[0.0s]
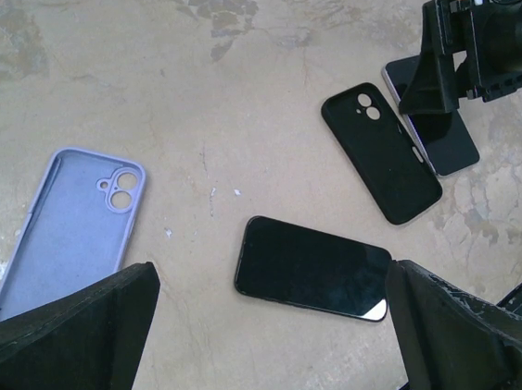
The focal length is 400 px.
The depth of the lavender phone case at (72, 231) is 32.6 centimetres.
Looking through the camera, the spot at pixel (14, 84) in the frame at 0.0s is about 35.5 centimetres away.
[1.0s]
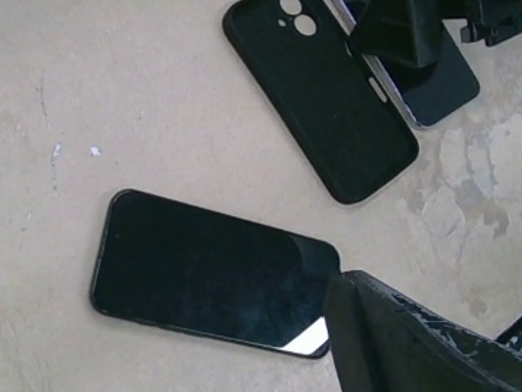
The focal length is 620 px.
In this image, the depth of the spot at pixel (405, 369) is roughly 10.8 centimetres.
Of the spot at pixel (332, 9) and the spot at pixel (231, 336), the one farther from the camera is the spot at pixel (332, 9).
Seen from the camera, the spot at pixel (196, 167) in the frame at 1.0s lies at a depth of 37.3 centimetres.
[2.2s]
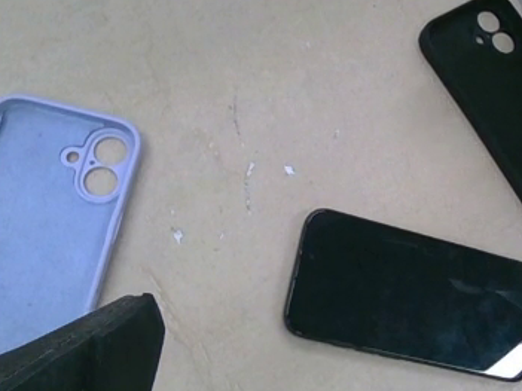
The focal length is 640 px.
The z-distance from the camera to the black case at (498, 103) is 39.0 centimetres.
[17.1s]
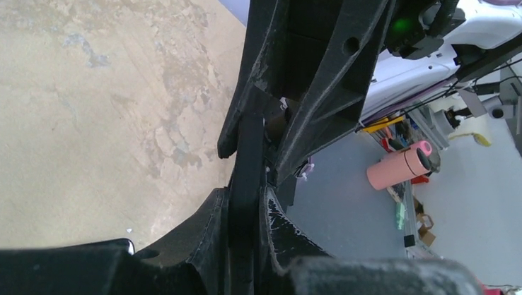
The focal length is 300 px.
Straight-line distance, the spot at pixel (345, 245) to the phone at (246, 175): 52.5 centimetres.
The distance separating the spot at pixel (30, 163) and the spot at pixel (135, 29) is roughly 26.1 centimetres.
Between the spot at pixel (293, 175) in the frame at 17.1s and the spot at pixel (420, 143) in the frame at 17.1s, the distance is 39.7 centimetres.
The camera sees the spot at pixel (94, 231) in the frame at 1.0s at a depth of 33.9 centimetres.
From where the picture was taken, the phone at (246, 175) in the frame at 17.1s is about 13.4 centimetres away.
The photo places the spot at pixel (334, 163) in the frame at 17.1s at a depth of 69.8 centimetres.
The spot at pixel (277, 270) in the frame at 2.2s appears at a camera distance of 34.9 centimetres.
